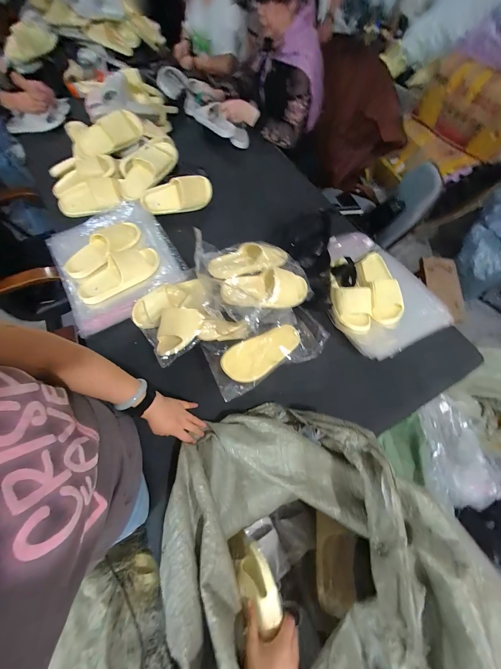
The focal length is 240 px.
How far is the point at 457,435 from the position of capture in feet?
3.032

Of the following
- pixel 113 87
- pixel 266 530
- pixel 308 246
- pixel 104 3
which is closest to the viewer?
pixel 266 530

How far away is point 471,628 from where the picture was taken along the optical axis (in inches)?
13.88

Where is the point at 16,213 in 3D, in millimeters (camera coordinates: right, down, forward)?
(-1421, -736, 1464)

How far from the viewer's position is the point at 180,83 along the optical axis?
1.166 meters

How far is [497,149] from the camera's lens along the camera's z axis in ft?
5.046

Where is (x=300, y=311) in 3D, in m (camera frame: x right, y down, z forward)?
(0.152, -0.070, 0.738)

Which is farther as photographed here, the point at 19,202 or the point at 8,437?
the point at 19,202

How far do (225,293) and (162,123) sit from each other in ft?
3.253

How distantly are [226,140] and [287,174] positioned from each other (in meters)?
0.295

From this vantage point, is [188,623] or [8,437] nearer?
[8,437]

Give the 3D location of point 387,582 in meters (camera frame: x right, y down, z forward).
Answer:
(0.229, 0.413, 0.401)

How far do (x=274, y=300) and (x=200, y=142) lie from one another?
0.837m

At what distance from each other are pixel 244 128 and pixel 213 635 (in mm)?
1591

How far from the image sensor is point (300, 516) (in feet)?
2.275

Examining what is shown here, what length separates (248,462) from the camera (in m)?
0.542

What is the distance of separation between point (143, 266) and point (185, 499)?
2.111 feet

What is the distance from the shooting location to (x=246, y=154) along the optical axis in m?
1.058

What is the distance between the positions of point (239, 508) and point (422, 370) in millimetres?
596

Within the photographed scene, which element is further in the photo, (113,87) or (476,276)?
(476,276)

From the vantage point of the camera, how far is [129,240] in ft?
2.741

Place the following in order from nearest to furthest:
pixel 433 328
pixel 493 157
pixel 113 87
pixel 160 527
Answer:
pixel 160 527
pixel 433 328
pixel 113 87
pixel 493 157

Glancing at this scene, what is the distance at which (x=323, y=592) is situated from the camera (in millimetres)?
527
